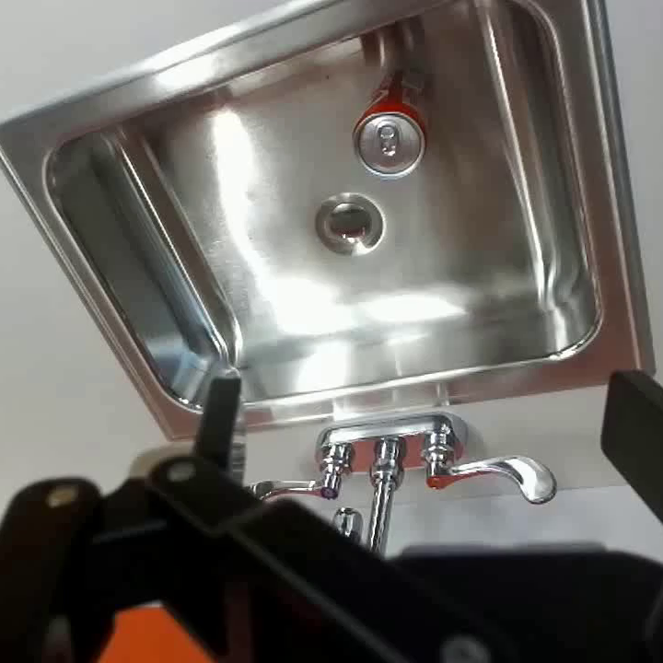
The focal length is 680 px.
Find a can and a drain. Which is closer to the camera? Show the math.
Can: pixel (388, 132), depth: about 50.0 cm
Drain: pixel (347, 215), depth: about 64.7 cm
Comparison: 50.0 < 64.7
Answer: can
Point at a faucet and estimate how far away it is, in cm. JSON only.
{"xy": [396, 445], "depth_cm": 64.1}
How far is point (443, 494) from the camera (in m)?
0.707
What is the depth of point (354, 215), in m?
0.645
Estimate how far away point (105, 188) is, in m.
0.641
